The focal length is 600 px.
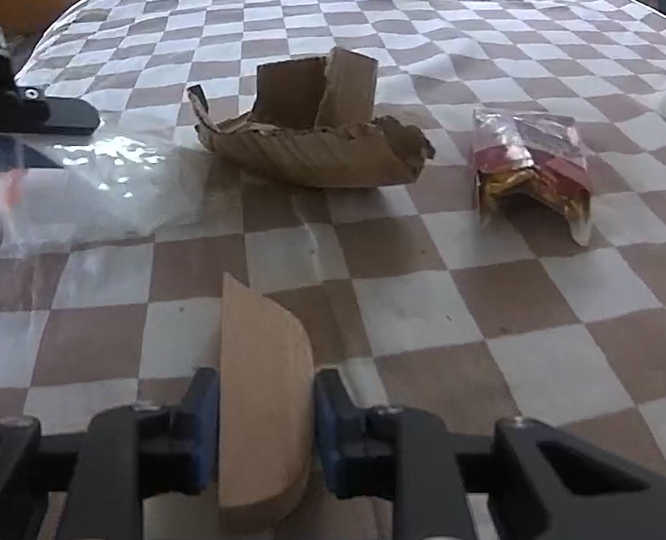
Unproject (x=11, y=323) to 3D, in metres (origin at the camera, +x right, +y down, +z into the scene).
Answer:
(-0.120, 0.021, 0.202)

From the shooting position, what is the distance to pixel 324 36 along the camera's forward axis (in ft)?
1.576

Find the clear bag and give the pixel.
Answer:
[98,190]

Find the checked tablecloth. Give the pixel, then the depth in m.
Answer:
[460, 320], 0.206 m

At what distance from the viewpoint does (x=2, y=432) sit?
83mm

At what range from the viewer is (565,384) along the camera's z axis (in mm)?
180

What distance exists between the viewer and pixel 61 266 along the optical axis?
9.13 inches

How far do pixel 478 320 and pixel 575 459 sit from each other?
123 millimetres

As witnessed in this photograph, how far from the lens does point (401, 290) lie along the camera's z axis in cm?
21.8

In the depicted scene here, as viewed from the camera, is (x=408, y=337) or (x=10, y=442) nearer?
(x=10, y=442)

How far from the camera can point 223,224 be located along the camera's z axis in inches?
10.02

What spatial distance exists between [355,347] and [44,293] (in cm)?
12.2

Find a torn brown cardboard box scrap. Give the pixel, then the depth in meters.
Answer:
(316, 133), 0.242 meters

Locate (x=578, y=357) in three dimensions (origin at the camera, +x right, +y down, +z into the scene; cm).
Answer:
(8.2, 3.0, 18.9)

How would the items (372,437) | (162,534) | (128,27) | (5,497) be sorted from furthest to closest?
1. (128,27)
2. (162,534)
3. (372,437)
4. (5,497)

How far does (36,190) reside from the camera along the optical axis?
0.228m

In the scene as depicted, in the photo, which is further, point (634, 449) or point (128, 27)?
point (128, 27)

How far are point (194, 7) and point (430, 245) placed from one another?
0.474 meters

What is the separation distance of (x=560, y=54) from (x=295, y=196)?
306 mm

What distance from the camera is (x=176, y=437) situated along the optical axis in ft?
0.323
